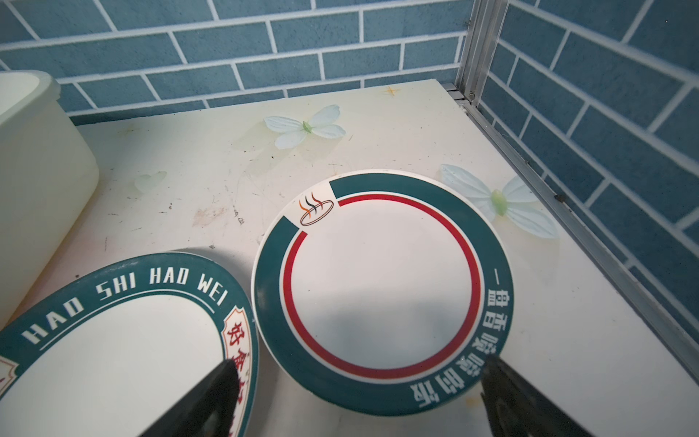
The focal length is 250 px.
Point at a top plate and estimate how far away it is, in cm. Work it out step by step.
Position in the image: (384, 299)
Edge pixels: (307, 389), (457, 194)
Size in the image = √((457 − 307)² + (389 − 194)²) = 246 px
Physical size ≈ 17.6 cm
Distance from the camera = focal length × physical size ÷ size in the image = 250 × 17.6 ÷ 246 = 17.9 cm
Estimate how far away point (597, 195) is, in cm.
25.3
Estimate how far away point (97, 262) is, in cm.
20.8
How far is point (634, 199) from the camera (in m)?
0.222
